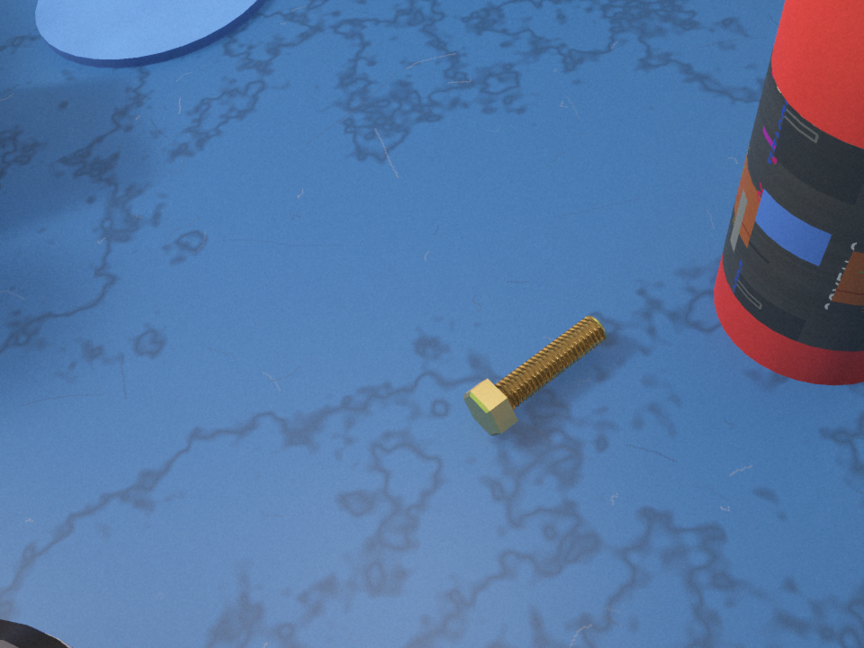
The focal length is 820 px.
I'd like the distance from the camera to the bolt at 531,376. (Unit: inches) 7.8
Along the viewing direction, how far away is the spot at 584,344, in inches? 8.0
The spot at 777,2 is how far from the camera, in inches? 11.2
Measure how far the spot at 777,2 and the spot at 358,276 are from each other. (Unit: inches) 7.1
